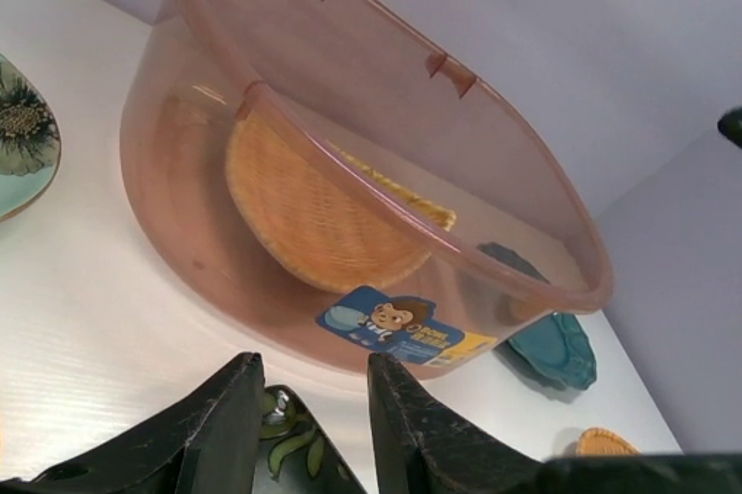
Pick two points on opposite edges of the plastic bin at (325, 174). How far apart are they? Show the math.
Actual size ≈ 30.0 cm
Edge pixels: (149, 43), (524, 324)
Size in the image = sqrt((524 - 149)^2 + (324 - 43)^2) = 469 px
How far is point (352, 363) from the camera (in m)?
0.408
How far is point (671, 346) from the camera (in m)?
0.815
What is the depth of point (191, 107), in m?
0.314
